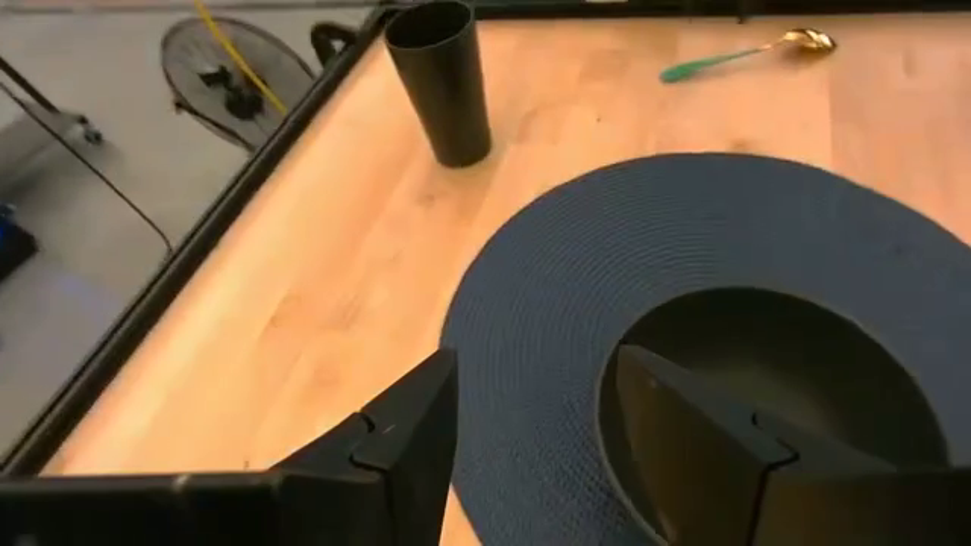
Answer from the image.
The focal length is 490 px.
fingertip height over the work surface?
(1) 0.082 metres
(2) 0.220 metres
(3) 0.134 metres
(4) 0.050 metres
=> 2
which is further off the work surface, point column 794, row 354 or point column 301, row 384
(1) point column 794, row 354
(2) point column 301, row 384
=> 1
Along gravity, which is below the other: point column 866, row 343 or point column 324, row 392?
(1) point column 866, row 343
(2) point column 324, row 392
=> 2
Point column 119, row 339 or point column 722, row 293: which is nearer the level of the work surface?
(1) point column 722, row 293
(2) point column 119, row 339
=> 2
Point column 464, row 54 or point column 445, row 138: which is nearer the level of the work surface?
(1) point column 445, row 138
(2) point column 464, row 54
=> 1
